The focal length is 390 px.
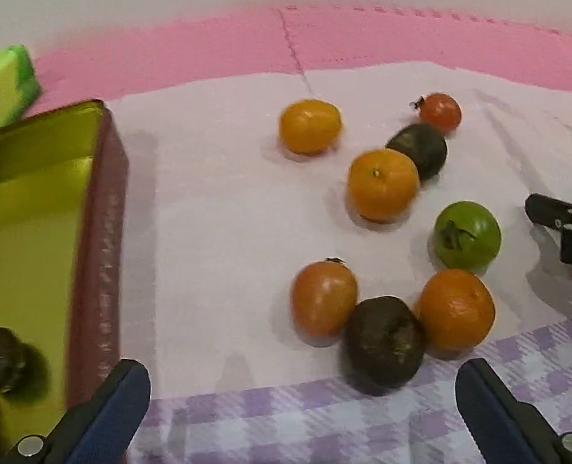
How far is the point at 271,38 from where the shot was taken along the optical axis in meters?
0.349

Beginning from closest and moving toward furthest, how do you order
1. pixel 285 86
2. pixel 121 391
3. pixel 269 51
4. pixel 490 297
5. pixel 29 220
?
pixel 121 391 → pixel 490 297 → pixel 29 220 → pixel 285 86 → pixel 269 51

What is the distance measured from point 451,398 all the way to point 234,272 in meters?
0.125

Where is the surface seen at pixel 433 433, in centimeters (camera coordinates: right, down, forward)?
(6.5, 8.9, 14.7)

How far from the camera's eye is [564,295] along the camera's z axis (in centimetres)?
18.4

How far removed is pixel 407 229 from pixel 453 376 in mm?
87

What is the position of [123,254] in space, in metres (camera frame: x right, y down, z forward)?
(-0.093, 0.012, 0.207)

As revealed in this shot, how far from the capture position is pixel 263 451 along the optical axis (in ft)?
0.476

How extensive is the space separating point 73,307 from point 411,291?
15.9 centimetres

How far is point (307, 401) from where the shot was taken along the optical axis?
159 millimetres

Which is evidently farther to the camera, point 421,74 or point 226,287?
point 421,74

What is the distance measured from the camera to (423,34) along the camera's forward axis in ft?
1.189

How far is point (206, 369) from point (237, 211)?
9.3cm

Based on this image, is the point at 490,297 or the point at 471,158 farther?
the point at 471,158

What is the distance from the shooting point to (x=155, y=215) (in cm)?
22.3

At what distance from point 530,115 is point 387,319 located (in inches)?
9.76

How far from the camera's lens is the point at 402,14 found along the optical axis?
393 millimetres

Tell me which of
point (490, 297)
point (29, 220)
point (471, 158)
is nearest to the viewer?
point (490, 297)

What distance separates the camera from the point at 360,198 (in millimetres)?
202

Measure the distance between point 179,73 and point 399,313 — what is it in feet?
0.914

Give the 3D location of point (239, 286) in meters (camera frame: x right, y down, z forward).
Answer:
(-0.024, 0.027, 0.194)

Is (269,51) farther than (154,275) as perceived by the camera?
Yes

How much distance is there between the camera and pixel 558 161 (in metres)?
0.244
